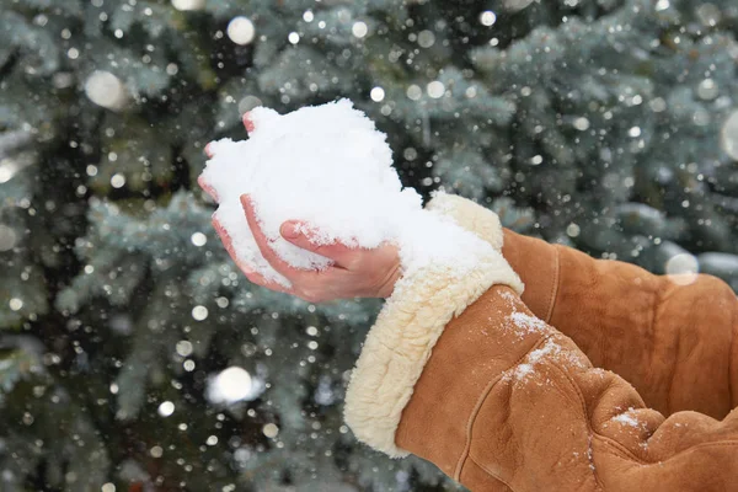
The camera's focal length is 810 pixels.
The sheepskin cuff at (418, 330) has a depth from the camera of 64.7 centimeters.
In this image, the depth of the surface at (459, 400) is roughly 63.2 centimeters.
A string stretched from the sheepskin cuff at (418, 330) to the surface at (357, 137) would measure 18.3 centimeters.
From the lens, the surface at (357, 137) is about 71.4 centimeters away.
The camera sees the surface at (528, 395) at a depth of 61.2 centimeters.
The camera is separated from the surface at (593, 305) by 79.2 centimeters.
